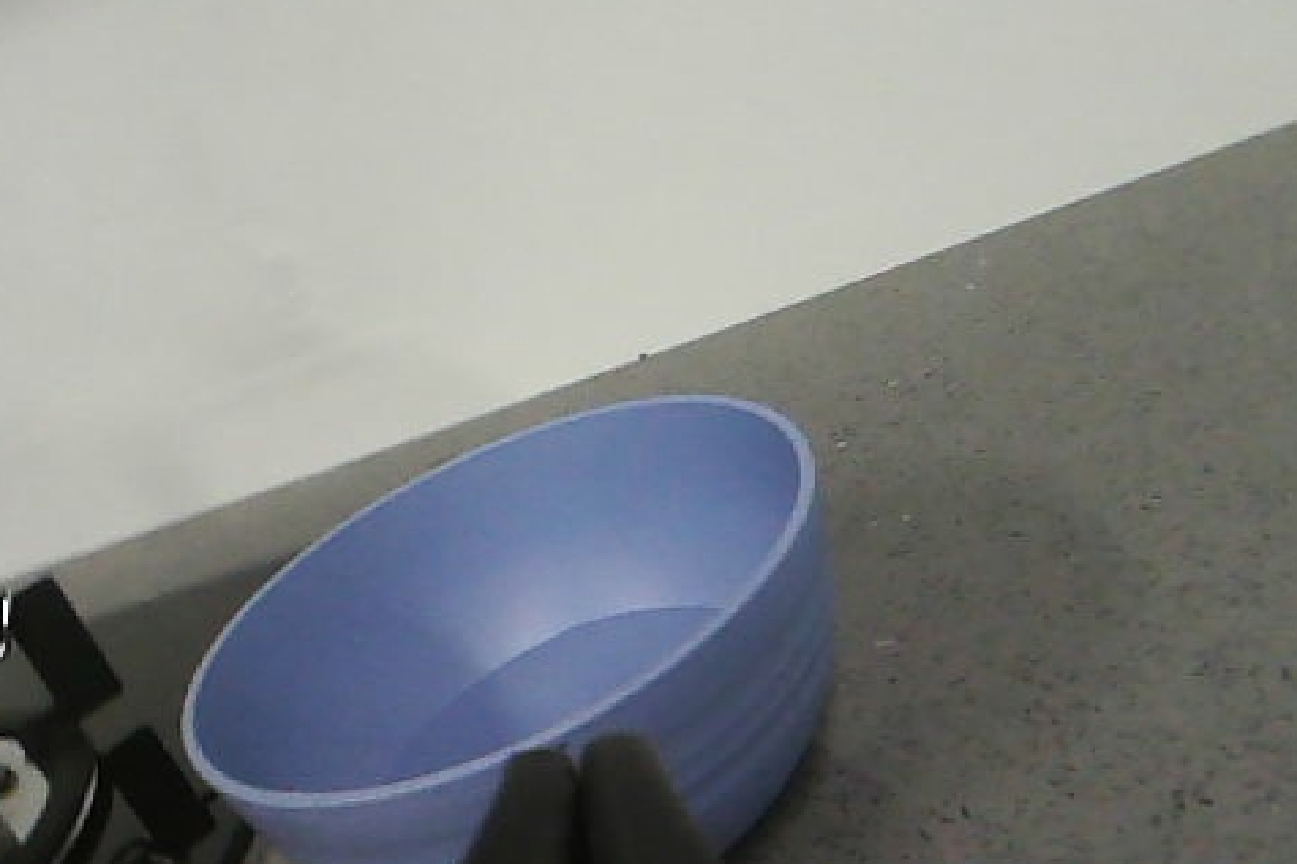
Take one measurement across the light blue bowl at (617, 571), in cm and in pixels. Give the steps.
Real span ≈ 13.5 cm
Opposite edges: (183, 736), (829, 590)
Span in the image = √((829 − 183)² + (736 − 590)²) = 662 px
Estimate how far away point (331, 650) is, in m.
0.34
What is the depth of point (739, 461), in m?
0.32
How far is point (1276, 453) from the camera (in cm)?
34.1
